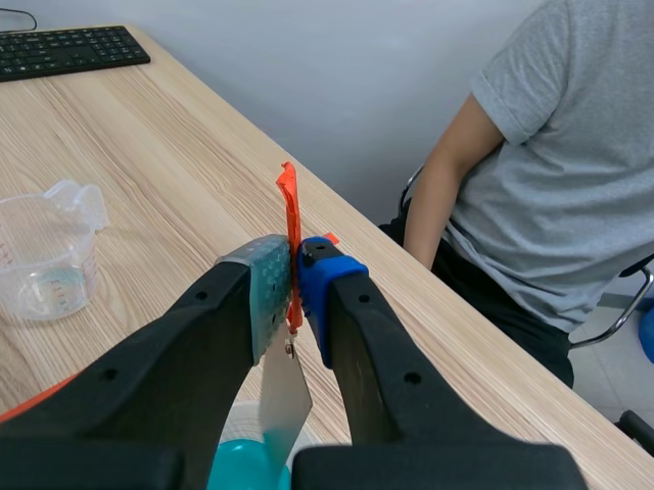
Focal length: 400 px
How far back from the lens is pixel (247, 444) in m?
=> 0.300 m.
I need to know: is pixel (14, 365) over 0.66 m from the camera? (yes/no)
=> No.
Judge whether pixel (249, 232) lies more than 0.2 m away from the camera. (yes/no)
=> Yes.
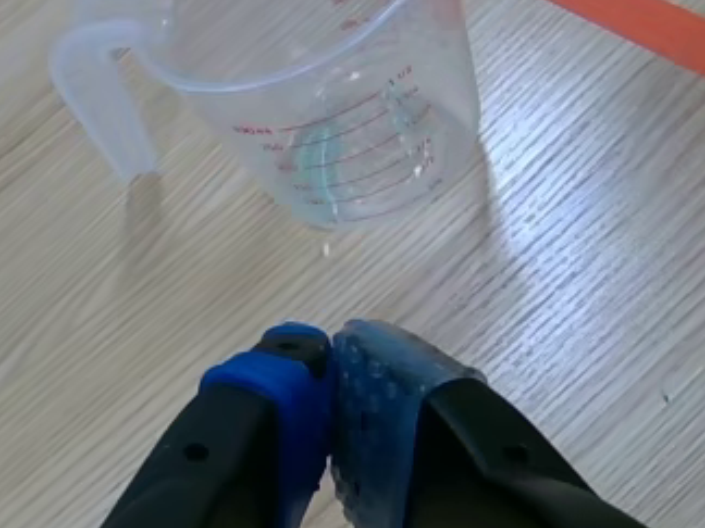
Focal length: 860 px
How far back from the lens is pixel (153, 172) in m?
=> 0.325 m.
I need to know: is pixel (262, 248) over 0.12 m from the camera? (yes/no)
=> Yes.
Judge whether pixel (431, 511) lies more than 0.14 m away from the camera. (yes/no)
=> No.
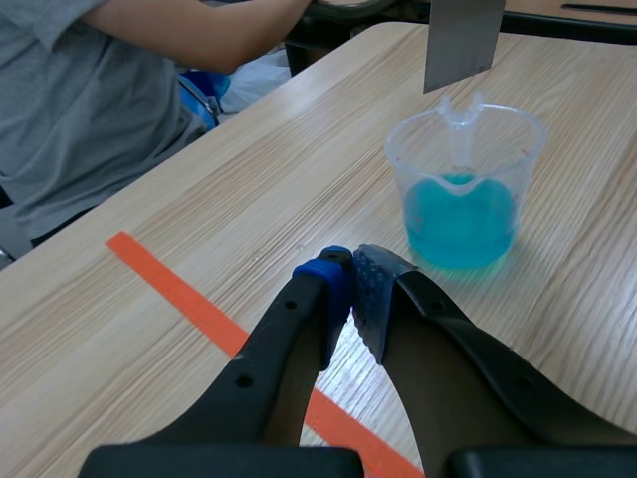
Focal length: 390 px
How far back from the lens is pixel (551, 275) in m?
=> 0.264 m.
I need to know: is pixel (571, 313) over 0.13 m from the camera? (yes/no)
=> Yes.
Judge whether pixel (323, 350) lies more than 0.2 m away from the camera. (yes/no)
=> No.
